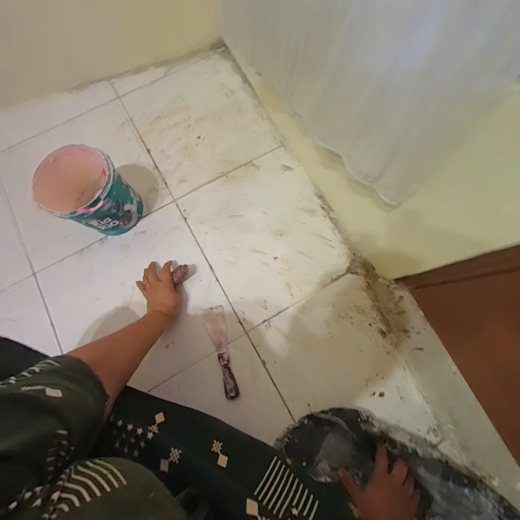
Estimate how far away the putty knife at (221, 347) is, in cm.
54.3
